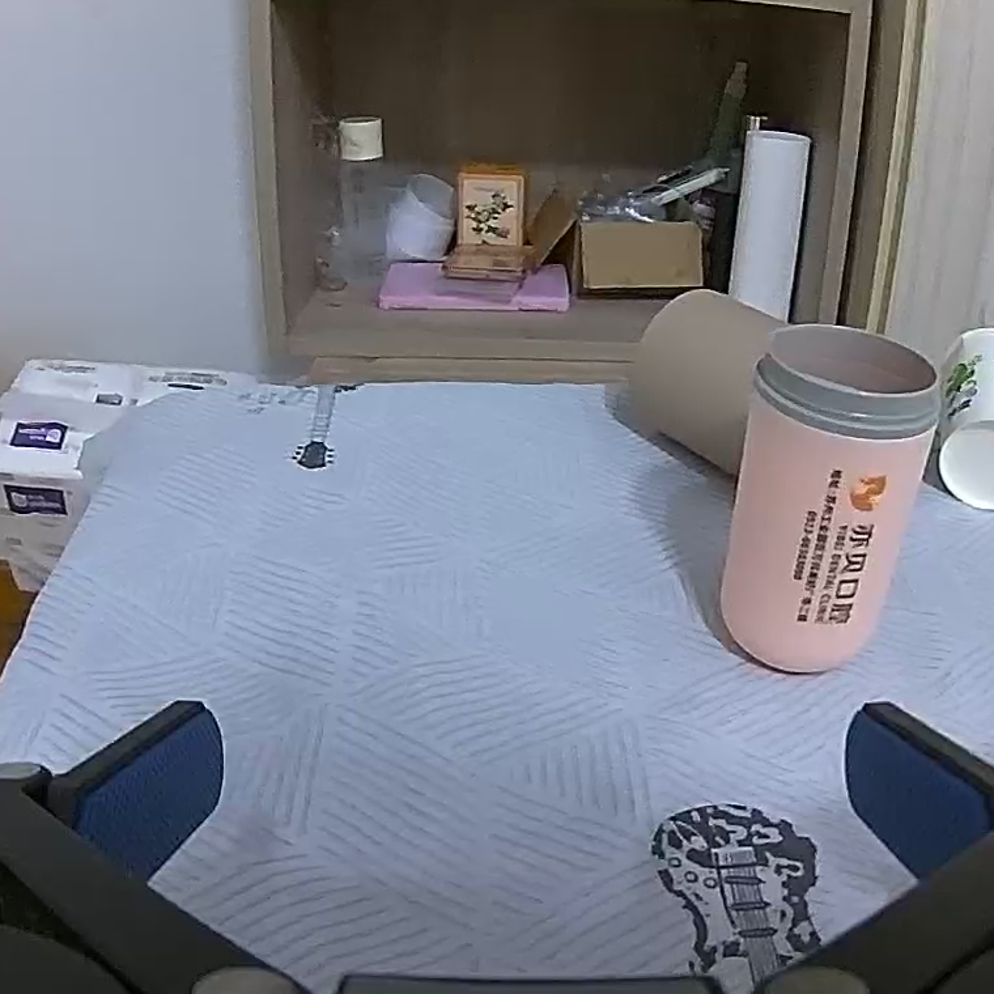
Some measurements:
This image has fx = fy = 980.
in terms of distance from the camera, is the pink cup near (841, 423) farther or closer than the brown cardboard roll near (689, 386)?
Options: closer | farther
Answer: closer
Is the pink cup near (841, 423) more than 4.1 inches wide?
Options: Yes | No
Answer: No
Locate the pink cup near (841, 423) first; is the brown cardboard roll near (689, 386) on its left or right side in the image?
Options: left | right
Answer: left
